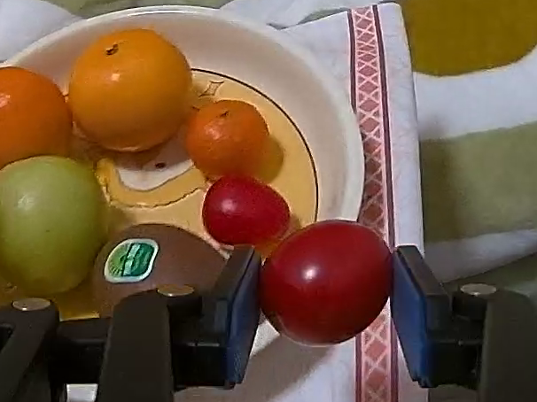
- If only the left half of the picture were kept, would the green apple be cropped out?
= no
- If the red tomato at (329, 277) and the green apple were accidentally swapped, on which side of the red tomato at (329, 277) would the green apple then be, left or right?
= right
